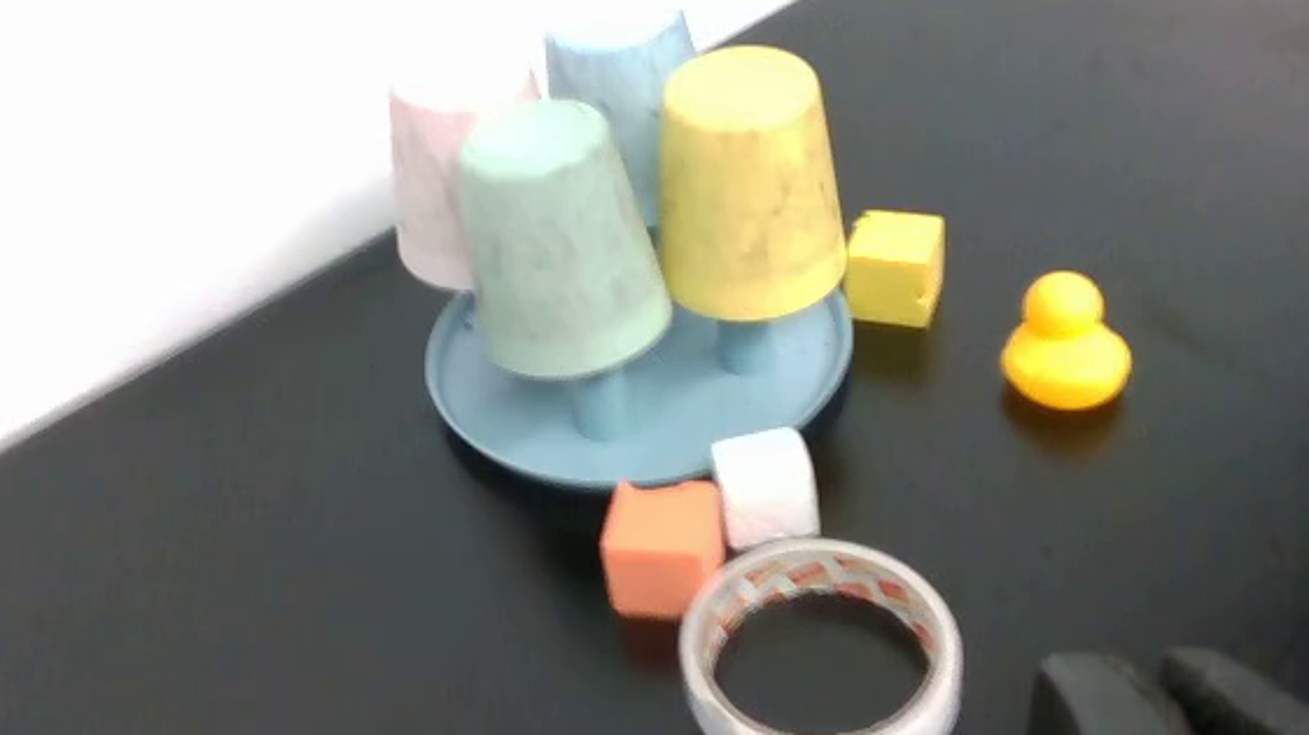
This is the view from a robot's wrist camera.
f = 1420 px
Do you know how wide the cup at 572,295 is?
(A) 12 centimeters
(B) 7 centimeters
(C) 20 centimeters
B
